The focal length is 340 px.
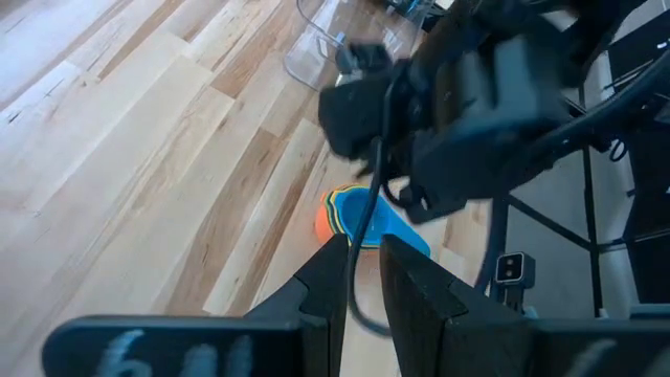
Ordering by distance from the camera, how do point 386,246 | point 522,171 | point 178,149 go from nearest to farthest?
point 386,246, point 522,171, point 178,149

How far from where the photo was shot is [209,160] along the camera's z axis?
407 millimetres

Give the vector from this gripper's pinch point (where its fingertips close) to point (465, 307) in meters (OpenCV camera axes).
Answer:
(0.014, 0.002, -0.047)

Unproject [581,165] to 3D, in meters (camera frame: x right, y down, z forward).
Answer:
(1.720, -0.180, 2.363)

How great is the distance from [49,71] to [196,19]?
0.631 feet

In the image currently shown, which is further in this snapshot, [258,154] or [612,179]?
[612,179]

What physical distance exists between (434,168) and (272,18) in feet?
1.50

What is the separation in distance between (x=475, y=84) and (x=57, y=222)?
15.06 inches

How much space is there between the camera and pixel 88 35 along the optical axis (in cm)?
40.3

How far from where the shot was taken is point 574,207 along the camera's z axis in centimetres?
214.3

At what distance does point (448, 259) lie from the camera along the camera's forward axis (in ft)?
1.63

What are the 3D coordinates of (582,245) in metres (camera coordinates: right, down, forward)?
(1.488, 0.328, 2.034)

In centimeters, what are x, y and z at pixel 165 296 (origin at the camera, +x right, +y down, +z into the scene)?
(-17.1, 10.6, 33.8)

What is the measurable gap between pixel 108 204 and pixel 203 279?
0.406 feet

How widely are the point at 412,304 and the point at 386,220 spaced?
0.32 m

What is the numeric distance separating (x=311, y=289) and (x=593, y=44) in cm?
20.6

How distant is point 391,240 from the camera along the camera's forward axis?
0.328ft

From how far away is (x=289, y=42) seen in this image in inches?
20.77

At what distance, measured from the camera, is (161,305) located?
0.33 m

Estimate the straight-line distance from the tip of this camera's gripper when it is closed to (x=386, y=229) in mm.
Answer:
284

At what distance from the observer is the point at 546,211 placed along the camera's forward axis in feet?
6.61

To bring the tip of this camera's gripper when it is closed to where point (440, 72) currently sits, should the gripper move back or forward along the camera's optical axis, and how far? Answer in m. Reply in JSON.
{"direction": "forward", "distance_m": 0.084}

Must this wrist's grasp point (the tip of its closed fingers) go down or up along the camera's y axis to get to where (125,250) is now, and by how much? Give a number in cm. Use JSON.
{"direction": "down", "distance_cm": 4.0}

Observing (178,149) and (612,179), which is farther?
(612,179)

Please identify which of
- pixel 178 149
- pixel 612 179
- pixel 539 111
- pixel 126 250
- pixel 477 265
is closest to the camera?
pixel 539 111

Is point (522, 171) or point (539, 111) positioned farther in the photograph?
point (522, 171)

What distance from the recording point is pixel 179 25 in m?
0.46
